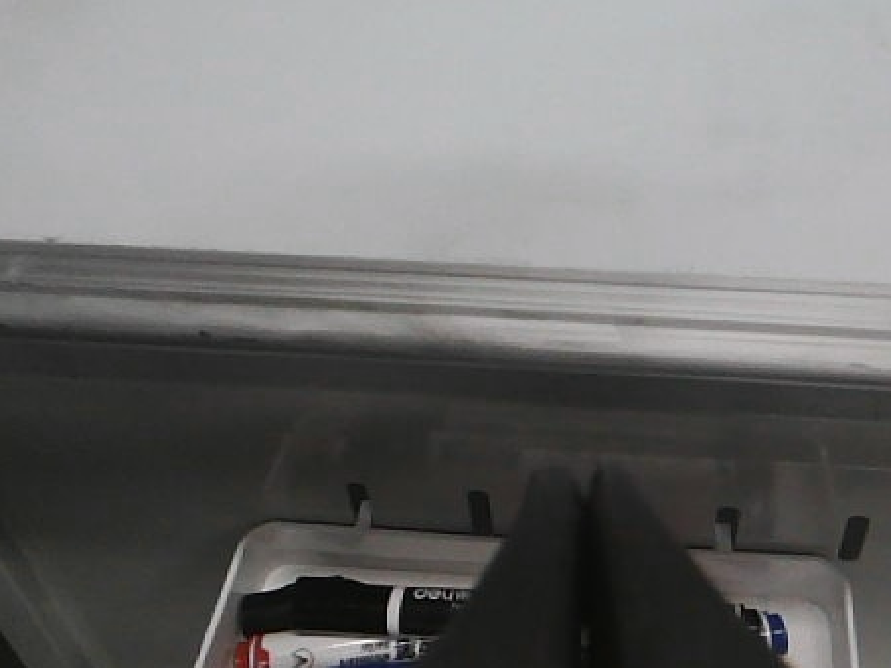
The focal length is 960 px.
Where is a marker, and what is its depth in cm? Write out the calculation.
Position in the image: (319, 603)
Endpoints: (354, 582), (354, 633)
Size in pixels = 633 - 582 = 51 px
True size ≈ 1.5 cm
Distance = focal length × true size / size in pixels = 960 × 1.5 / 51 = 28.2 cm
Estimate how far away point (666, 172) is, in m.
0.199
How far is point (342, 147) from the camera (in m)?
0.205
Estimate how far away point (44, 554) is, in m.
0.360
